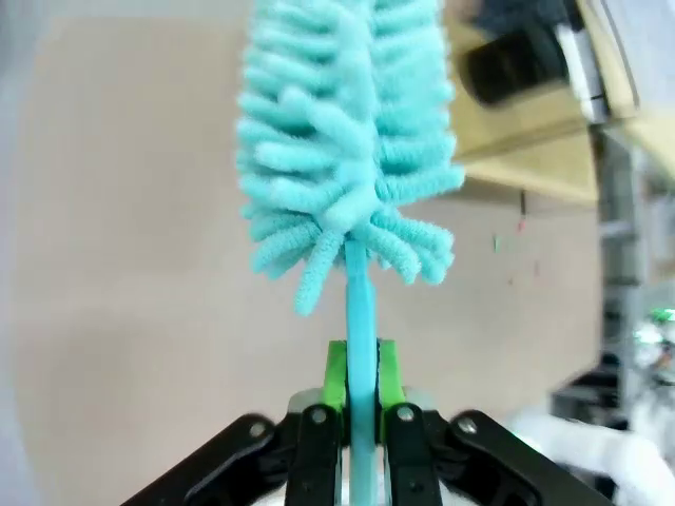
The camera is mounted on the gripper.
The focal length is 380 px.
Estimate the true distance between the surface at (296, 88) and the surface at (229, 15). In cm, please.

It's about 42.0cm.

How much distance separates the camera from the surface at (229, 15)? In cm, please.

Roughly 41.5cm.

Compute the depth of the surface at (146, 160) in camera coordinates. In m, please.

Looks like 0.371m.

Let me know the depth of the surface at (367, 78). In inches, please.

That's 4.3in.

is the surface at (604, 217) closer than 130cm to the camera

no

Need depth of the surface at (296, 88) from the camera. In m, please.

Around 0.113m.

